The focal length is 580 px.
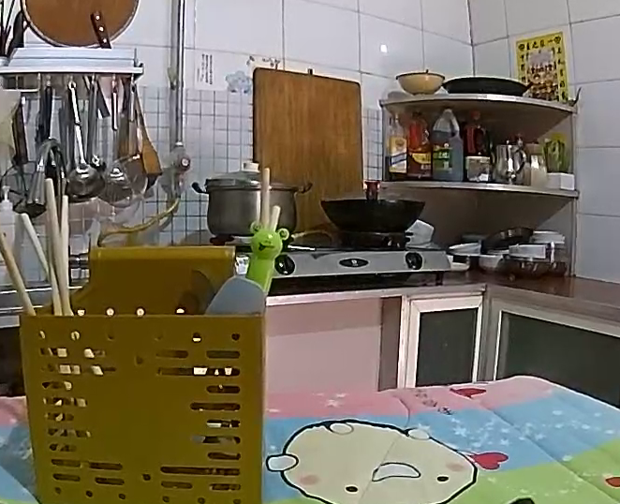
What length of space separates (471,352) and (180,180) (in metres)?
1.031

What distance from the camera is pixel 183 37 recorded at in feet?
5.691

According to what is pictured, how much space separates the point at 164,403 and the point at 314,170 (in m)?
1.735

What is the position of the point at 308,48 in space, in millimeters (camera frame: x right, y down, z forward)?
(6, -745, 2020)

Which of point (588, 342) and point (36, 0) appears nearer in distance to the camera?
point (588, 342)

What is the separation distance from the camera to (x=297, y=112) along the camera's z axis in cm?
197.8

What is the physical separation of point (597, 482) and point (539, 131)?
77.99 inches

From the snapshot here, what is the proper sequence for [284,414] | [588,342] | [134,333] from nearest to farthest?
[134,333]
[284,414]
[588,342]

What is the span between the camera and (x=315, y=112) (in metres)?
2.016

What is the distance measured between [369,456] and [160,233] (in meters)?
1.430

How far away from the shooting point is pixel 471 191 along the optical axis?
230.0 centimetres

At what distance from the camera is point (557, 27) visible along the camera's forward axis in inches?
80.55

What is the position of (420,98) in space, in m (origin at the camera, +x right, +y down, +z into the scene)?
(0.415, -0.574, 2.076)

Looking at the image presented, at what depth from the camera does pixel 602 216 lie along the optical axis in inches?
76.03

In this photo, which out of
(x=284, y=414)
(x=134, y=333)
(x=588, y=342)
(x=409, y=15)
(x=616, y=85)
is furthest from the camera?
(x=409, y=15)

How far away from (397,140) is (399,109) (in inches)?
5.27

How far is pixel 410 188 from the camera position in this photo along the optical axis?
218.5 centimetres

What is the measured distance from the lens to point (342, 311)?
149.5 centimetres

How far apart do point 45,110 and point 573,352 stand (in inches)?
63.41

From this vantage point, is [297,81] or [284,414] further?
[297,81]

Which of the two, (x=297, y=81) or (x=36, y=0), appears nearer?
(x=36, y=0)

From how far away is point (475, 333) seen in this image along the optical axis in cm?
169.6

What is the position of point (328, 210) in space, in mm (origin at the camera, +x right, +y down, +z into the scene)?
(56, -127, 1760)
